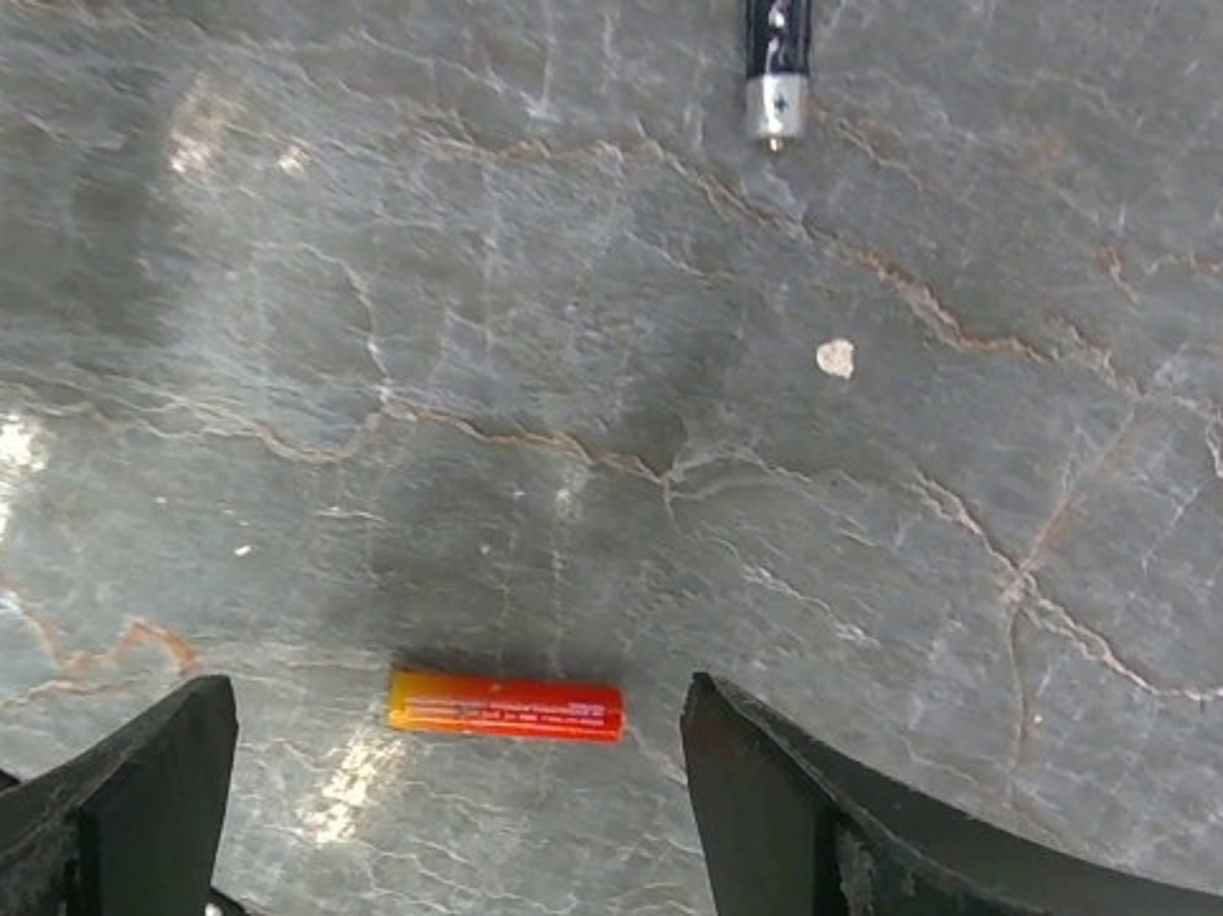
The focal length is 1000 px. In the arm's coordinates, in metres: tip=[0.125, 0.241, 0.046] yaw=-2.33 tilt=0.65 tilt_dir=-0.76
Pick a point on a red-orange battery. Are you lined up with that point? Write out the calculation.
Red-orange battery: pixel (506, 706)
Where the gripper would land if lowered straight down: (455, 634)
Error right in the picture: about 0.009 m
Error up in the picture: about -0.011 m
Picture right, in the arm's axes = (cos(yaw), sin(yaw)) = (cos(-2.33), sin(-2.33)) = (-0.688, -0.725)
Picture up, in the arm's axes = (-sin(yaw), cos(yaw)) = (0.725, -0.688)
Move = error right * picture right + error up * picture up = 0.009 * (-0.688, -0.725) + (-0.011) * (0.725, -0.688) = (-0.014, 0.001) m
Goal = tip + move = (0.125, 0.241) + (-0.014, 0.001) = (0.111, 0.242) m
Length of the move = sqrt((-0.014)^2 + 0.001^2) = 0.014 m
Lined up (within 0.02 m)? 0.014 < 0.02, so yes
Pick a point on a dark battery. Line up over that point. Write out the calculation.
Dark battery: pixel (772, 46)
Where the gripper would land if lowered straight down: (455, 634)
Error right in the picture: about 0.050 m
Error up in the picture: about 0.097 m
Picture right, in the arm's axes = (cos(yaw), sin(yaw)) = (cos(-2.33), sin(-2.33)) = (-0.688, -0.725)
Picture up, in the arm's axes = (-sin(yaw), cos(yaw)) = (0.725, -0.688)
Move = error right * picture right + error up * picture up = 0.050 * (-0.688, -0.725) + 0.097 * (0.725, -0.688) = (0.036, -0.103) m
Goal = tip + move = (0.125, 0.241) + (0.036, -0.103) = (0.161, 0.138) m
Length of the move = sqrt(0.036^2 + (-0.103)^2) = 0.109 m
Lined up to begin with (within 0.02 m)? 0.109 >= 0.02, so no
